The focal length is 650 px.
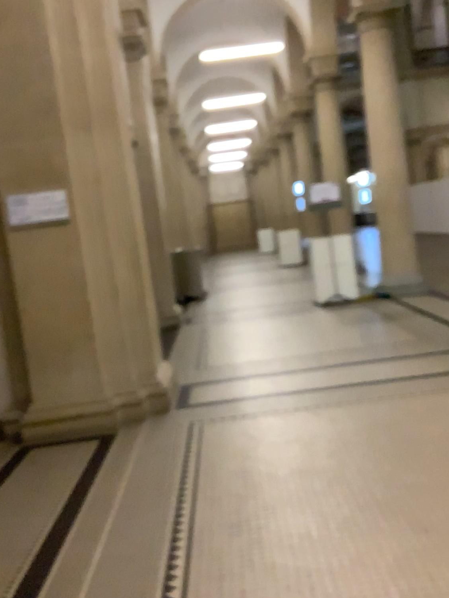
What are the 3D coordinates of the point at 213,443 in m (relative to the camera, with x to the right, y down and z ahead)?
(-0.07, 0.94, 4.20)

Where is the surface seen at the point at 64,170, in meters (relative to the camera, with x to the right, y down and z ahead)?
(-1.17, -0.95, 4.71)

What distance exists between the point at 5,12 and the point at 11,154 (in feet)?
3.30

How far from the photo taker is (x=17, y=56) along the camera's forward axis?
15.0ft

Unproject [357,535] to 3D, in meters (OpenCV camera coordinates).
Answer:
(0.56, 1.01, 2.78)

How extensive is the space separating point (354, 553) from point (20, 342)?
3.10 meters

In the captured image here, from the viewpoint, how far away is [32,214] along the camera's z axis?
15.5 ft

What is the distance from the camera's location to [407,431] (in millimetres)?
3944

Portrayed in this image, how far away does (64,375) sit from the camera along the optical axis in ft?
15.9

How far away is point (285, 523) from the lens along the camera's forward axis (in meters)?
2.98

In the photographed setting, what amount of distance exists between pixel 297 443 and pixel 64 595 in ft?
5.80

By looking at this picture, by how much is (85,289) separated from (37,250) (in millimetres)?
449

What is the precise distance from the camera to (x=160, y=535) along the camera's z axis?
3038mm

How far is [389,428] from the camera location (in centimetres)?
404

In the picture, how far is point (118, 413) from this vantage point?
16.3ft

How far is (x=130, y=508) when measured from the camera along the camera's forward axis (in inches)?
133
